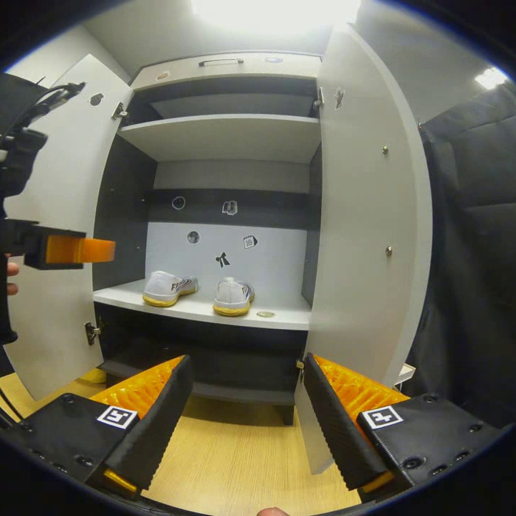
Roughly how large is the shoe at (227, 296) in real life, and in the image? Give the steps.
Physical size ~ 6.5 cm
Edge pixels: (216, 293), (250, 302)
Apparent size = sqrt((250 - 216)**2 + (302 - 293)**2) = 35 px
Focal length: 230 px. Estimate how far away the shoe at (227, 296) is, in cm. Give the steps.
Distance = focal length * physical size / apparent size = 230 * 6.5 / 35 = 42.7 cm
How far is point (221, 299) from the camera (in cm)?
40.8
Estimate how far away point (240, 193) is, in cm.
65.1
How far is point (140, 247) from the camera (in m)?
0.64
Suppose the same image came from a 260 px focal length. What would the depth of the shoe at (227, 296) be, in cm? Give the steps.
Distance = focal length * physical size / apparent size = 260 * 6.5 / 35 = 48.3 cm
